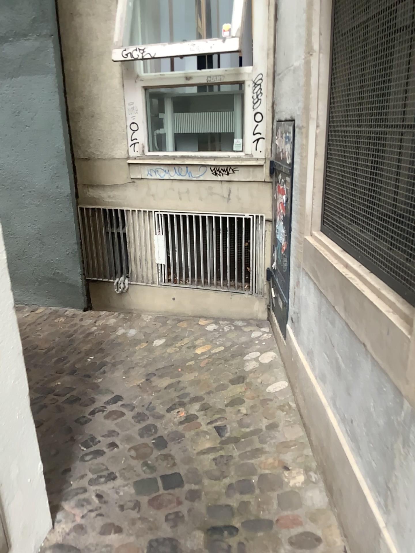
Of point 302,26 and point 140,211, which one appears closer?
point 302,26

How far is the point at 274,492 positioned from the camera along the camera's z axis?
1882 millimetres

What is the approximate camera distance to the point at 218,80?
9.79 feet

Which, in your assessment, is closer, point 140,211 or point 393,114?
point 393,114

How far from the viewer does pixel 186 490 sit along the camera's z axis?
193 centimetres

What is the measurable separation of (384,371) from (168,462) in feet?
4.02

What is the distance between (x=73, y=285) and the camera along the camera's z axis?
392cm

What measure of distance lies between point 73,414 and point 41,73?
248 centimetres

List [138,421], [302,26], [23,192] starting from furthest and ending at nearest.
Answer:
[23,192] → [138,421] → [302,26]

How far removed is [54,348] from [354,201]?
2488 millimetres

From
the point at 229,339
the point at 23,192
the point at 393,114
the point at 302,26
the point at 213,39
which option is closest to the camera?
the point at 393,114

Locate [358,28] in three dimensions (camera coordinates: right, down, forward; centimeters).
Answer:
(52, -83, 157)

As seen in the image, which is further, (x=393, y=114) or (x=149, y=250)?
(x=149, y=250)

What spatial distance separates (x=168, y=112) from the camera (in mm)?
3545

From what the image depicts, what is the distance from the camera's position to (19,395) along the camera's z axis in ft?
4.97

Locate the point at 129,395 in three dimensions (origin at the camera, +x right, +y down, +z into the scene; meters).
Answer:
(-0.44, 0.72, 2.65)

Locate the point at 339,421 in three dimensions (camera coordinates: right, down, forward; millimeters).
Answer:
(491, 558, 1699)

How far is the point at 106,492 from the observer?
1.91 m

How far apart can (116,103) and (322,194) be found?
6.28 ft

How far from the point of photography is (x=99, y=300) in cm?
391

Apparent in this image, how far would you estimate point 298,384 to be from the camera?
235 cm

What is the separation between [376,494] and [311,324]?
899 mm

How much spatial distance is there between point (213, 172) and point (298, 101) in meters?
1.01
